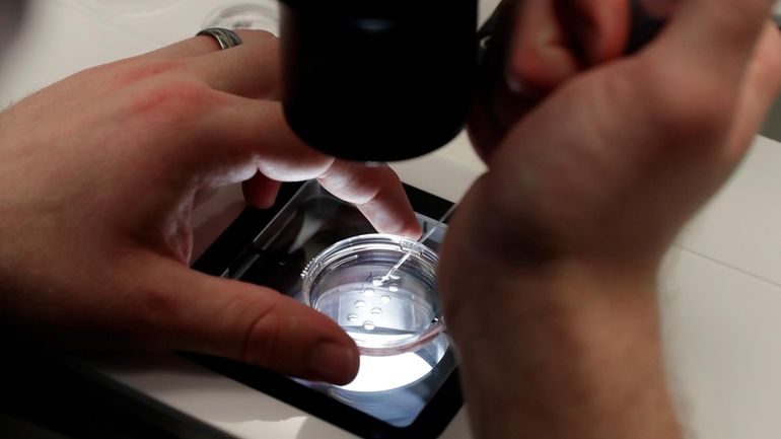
Input: how wide the petri dish near (x=377, y=292) is? Round it. Tell me briefly.
Output: Roughly 5 cm.
